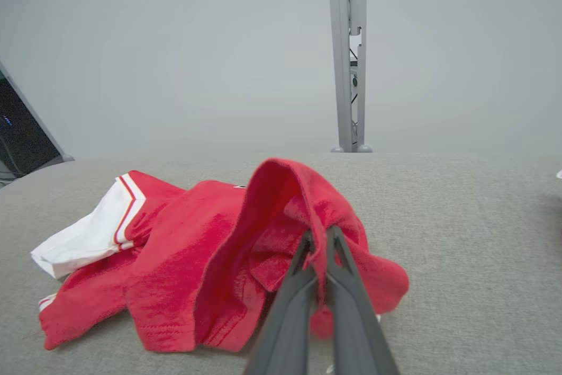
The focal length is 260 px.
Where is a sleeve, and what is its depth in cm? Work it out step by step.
Pixel: (115, 229)
Edges: (53, 276), (163, 181)
Apparent size = sqrt((163 - 53)**2 + (276 - 181)**2) = 145 px
Real size ~ 14.1 cm
Depth = focal length * real size / apparent size = 260 * 14.1 / 145 = 25.3 cm
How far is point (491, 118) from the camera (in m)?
0.585
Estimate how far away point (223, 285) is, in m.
0.161
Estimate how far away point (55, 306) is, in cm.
19.1
